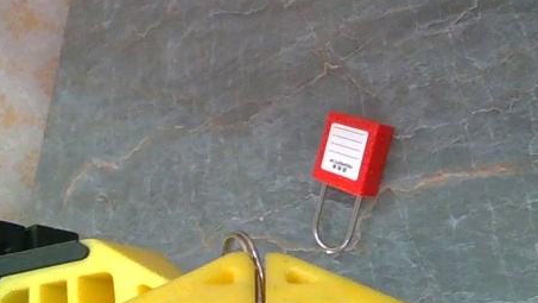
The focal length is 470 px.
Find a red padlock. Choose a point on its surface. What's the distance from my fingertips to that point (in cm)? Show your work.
Where the fingertips would meet: pixel (264, 276), depth: about 9.3 cm
Red padlock: pixel (354, 150), depth: about 28.1 cm
Ahead = object depth - fingertip depth = 28.1 - 9.3 = 18.8 cm
Right of the fingertips: about 5.5 cm
Down from the fingertips: about -0.6 cm
Straight-line distance = sqrt(ahead^2 + right^2 + down^2) = sqrt(18.8^2 + 5.5^2 + (-0.6)^2) = 19.6 cm
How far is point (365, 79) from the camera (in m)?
0.31
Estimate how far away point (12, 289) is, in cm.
12.9
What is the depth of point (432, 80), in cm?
27.5
